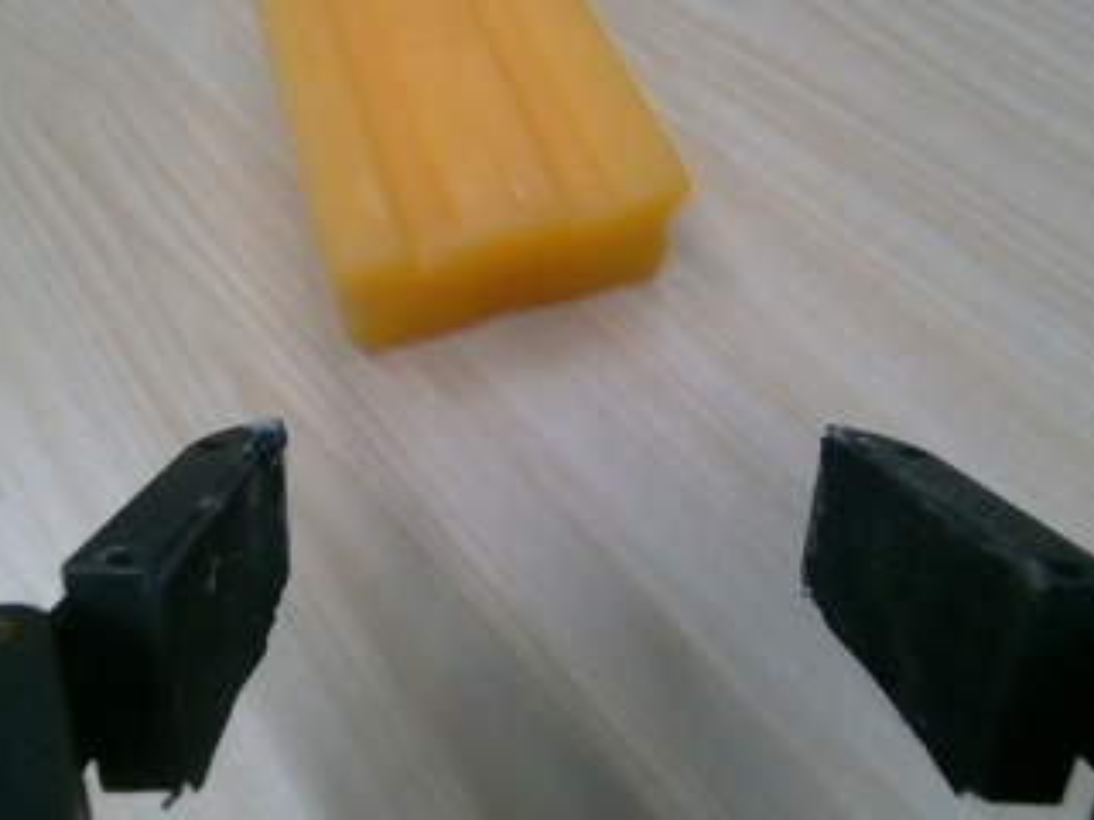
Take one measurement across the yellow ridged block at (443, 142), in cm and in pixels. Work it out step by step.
True span ≈ 6.9 cm
Edge pixels: (303, 178), (637, 93)
Span in the image = sqrt((637 - 303)^2 + (178 - 93)^2) = 345 px
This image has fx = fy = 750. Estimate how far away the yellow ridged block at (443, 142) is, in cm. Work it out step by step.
Depth = focal length * true span / span in the image = 750 * 6.9 / 345 = 15.0 cm
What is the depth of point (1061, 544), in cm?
6.5
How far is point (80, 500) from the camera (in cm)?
14.7
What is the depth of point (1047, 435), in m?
0.145
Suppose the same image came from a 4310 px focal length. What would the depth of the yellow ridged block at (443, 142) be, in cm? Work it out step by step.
Depth = focal length * true span / span in the image = 4310 * 6.9 / 345 = 86.2 cm
